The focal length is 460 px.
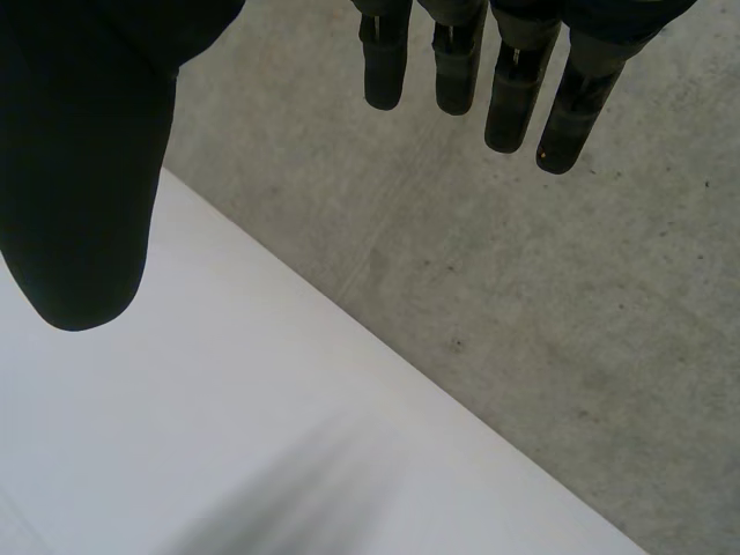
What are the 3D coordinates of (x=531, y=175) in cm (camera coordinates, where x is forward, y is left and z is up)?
(64.9, -23.6, 14.1)

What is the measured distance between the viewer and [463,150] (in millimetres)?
685

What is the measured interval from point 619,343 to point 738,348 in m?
0.133

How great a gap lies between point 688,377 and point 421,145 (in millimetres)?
492

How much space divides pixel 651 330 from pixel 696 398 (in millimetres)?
103

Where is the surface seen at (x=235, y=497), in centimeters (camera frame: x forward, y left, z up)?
(39.7, 11.4, -19.7)

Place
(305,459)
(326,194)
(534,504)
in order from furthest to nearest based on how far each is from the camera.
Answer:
(326,194), (534,504), (305,459)

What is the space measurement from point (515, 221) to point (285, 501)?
0.478 m

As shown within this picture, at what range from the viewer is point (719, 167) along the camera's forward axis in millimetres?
558

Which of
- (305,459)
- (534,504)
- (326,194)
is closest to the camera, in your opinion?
(305,459)

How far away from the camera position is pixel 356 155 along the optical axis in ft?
2.484

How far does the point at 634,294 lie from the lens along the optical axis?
0.611 m

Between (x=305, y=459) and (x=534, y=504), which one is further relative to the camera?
(x=534, y=504)

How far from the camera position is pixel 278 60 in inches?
31.50

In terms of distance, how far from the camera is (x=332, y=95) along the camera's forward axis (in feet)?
2.506

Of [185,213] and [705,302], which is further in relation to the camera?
[185,213]

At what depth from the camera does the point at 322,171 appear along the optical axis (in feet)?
2.582

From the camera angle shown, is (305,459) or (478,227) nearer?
(305,459)

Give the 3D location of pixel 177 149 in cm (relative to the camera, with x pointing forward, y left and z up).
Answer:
(91.7, 38.1, 25.1)

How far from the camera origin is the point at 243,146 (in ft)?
2.788

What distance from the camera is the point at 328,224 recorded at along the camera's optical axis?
0.792m

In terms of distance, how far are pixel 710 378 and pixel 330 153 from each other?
2.105 feet

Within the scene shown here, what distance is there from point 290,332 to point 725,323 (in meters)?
0.573
